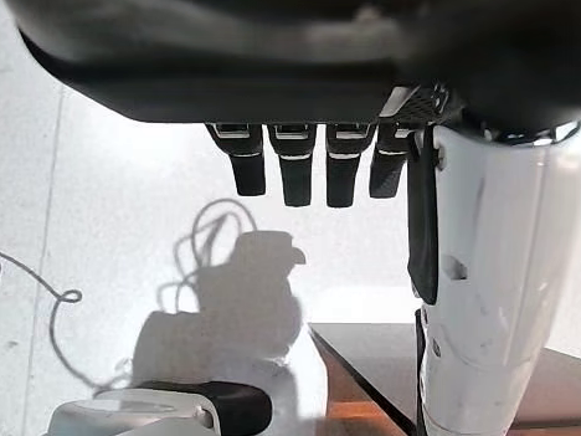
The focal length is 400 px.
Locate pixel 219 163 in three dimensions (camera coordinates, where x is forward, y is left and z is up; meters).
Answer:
(0.627, 0.107, 0.082)

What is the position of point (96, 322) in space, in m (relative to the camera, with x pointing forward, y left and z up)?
(0.546, 0.253, -0.137)

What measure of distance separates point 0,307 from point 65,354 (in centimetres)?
10.1

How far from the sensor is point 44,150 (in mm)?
598

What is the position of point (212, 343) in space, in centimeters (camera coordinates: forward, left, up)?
(55.7, 10.5, -17.3)

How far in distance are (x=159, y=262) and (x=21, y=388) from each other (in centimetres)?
21.7

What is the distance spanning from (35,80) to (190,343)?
17.47 inches

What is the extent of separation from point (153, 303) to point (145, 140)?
24.0cm

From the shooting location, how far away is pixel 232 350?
1.827ft

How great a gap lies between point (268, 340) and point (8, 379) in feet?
1.05

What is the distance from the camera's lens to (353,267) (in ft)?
2.00

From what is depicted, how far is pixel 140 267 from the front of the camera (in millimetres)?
572

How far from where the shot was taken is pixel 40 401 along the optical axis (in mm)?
515

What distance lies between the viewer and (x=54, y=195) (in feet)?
1.91

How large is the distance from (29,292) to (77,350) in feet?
0.32

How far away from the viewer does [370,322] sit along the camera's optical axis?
23.24 inches

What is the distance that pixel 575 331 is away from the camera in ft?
2.07

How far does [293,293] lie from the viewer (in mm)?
589
